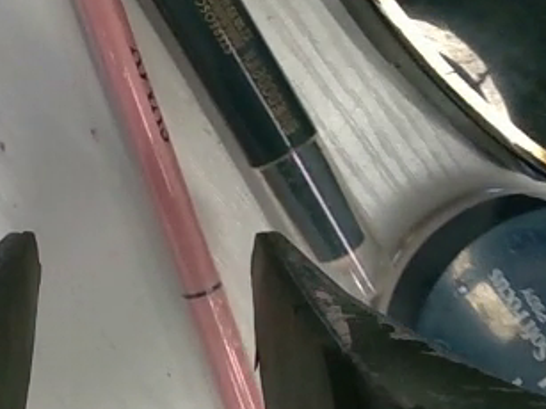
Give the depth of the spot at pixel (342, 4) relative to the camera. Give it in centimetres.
The camera sees the spot at pixel (342, 4) at a depth of 17.5 centimetres.
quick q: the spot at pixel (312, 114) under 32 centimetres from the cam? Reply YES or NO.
YES
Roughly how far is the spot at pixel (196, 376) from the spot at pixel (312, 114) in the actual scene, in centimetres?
Taking depth into account, the spot at pixel (196, 376) and the spot at pixel (312, 114) are 6.7 centimetres apart.
